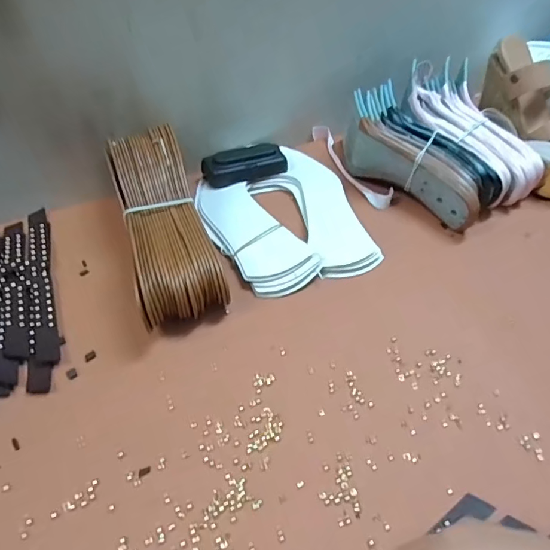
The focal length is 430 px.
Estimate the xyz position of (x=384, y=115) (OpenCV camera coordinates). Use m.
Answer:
(0.138, -0.202, 0.550)

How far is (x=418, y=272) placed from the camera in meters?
0.466

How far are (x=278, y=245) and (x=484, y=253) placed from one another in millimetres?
240

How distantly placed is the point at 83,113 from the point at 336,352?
0.376 m

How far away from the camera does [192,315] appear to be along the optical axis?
397 millimetres

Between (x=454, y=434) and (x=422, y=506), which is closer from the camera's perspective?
(x=422, y=506)

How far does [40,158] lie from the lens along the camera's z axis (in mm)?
478

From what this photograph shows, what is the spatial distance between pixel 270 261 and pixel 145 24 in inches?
11.11

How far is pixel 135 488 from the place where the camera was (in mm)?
314

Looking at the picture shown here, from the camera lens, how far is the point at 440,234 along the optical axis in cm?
51.8

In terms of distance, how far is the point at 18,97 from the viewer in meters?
0.440

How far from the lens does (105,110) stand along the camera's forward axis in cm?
49.0

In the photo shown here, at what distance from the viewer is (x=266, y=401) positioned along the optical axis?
36.5cm

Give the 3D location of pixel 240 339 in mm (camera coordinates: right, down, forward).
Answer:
(-33, 61, 406)

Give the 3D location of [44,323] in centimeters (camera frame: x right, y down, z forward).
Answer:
(-21.1, 4.5, 39.8)

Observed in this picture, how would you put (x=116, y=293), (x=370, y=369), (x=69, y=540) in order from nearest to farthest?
(x=69, y=540)
(x=370, y=369)
(x=116, y=293)

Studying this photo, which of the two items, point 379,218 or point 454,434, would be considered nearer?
point 454,434

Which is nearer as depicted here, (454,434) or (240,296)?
(454,434)

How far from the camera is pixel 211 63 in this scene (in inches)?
20.29

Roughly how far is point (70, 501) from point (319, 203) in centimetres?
38.4

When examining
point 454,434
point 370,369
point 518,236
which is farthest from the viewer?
point 518,236

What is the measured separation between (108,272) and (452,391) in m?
0.352
